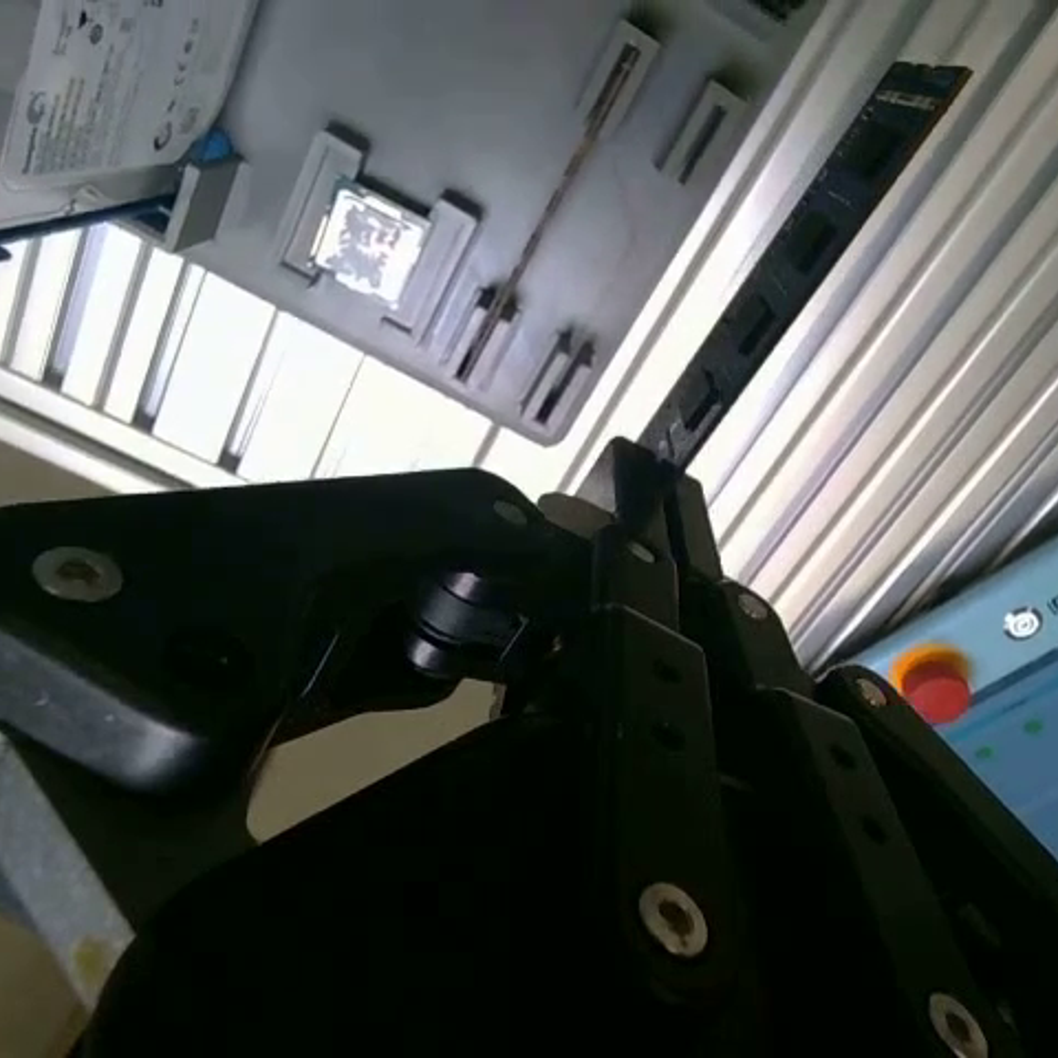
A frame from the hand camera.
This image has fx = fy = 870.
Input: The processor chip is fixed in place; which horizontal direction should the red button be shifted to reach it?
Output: left
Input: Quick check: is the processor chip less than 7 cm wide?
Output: yes
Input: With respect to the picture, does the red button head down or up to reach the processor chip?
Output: up
